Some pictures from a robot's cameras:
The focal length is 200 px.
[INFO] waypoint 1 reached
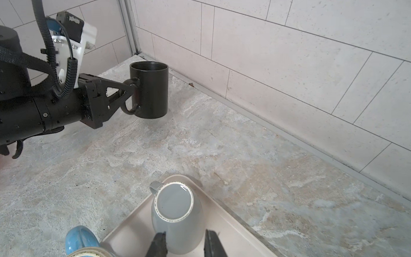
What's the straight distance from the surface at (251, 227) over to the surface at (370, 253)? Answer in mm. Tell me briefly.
approx 177 mm
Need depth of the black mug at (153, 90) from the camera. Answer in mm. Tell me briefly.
387 mm, roughly.
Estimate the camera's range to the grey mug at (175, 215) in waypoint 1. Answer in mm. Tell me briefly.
I'd estimate 245 mm.
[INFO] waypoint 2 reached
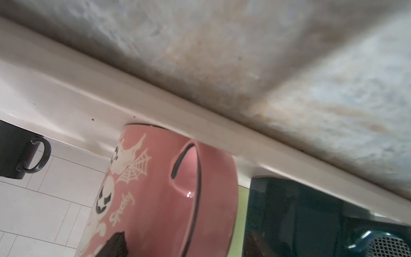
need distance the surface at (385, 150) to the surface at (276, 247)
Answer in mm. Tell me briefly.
Roughly 87 mm in a straight line.
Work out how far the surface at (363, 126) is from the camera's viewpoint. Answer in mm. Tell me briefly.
Looks like 70 mm.
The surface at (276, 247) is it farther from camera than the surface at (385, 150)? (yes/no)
yes
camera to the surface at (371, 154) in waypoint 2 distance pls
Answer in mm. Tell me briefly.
It's about 86 mm away.
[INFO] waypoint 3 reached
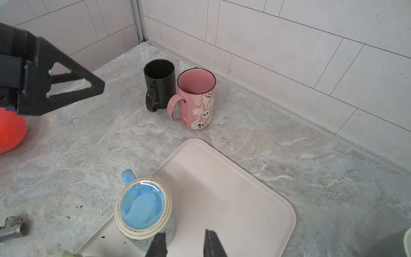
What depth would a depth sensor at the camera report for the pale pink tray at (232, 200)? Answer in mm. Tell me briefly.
The pale pink tray at (232, 200) sits about 406 mm away.
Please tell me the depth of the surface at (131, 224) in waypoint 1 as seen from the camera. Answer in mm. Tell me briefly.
Maybe 328 mm.
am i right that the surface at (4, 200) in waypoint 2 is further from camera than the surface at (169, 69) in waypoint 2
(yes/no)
yes
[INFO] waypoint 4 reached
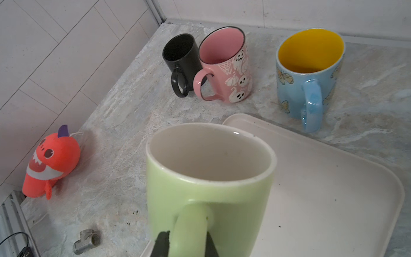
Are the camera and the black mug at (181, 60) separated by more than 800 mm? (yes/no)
no
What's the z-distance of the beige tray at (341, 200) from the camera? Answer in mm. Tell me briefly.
I'd estimate 301 mm.
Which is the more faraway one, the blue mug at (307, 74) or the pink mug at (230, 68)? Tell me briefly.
Probably the pink mug.
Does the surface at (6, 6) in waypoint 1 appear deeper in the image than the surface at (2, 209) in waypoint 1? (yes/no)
yes
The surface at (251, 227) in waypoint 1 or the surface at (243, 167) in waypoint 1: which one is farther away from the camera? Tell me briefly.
The surface at (243, 167) in waypoint 1 is deeper.
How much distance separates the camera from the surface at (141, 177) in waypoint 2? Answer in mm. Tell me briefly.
The depth is 95 mm.
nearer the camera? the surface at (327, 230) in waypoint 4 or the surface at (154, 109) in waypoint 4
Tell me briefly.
the surface at (327, 230) in waypoint 4
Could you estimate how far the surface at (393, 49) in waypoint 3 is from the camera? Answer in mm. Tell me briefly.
The camera is 397 mm from the surface at (393, 49) in waypoint 3.
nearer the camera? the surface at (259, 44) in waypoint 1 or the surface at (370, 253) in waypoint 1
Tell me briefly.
It's the surface at (370, 253) in waypoint 1.
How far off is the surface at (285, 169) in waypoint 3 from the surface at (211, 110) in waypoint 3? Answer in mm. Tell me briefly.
Straight line: 207 mm.
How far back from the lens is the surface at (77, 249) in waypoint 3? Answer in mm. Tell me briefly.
It's 331 mm away.
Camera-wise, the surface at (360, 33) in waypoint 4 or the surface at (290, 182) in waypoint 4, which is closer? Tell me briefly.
Looks like the surface at (290, 182) in waypoint 4.
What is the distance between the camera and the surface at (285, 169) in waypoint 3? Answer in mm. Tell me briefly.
Somewhere near 460 mm.
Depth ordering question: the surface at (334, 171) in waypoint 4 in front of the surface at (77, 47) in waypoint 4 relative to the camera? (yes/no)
yes
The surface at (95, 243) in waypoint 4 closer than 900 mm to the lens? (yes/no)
yes
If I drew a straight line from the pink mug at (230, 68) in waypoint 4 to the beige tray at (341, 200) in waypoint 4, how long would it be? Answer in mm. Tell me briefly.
About 248 mm, straight-line.
